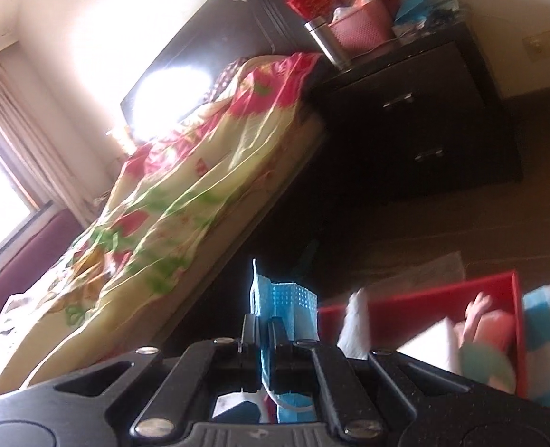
What's the z-distance of point 94,204 from the camera? No need to be exact.
=> Close to 2.6 m.
From the camera's point of view, is point 424,369 or point 136,219 farther away?
=> Point 136,219, I'd say.
Work out how far point 45,263 is from the camera's viewpoint. No need to be exact.
=> Depth: 2.3 m.
Any idea how far point 45,263 is from point 424,369? No need to be exact.
=> About 2.9 m, straight-line.
I want to know how far point 36,114 is from the camera. No need to be exact.
=> Estimated at 2.4 m.
Does the gap between the lens and point 462,111 exceed 1 m?
=> no
